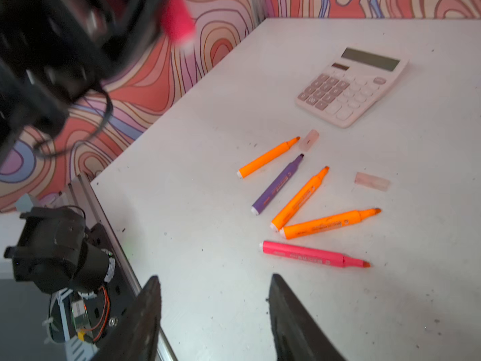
Q: From the camera's view, which way should the gripper move to get away from the calculator: right or left? Answer in JSON.
A: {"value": "left"}
Q: If this photo were rotated 180 degrees, which side of the purple pen seen at (283, 177) would the calculator be on: left or right? Answer in JSON.
A: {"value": "left"}
Q: Rotate the picture 90 degrees anticlockwise: which edge, bottom or top, is the pink pen seen at (316, 256) now closer to? Answer in JSON.
A: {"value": "top"}
Q: If pixels are streamed from the bottom row upward, does the orange pen seen at (308, 190) arrive before the calculator? Answer in JSON.
A: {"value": "yes"}
Q: When rendering a z-buffer whose values increase with distance from the camera, which has the larger value, the pink pen seen at (316, 256) or the calculator? Answer in JSON.
A: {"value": "the calculator"}
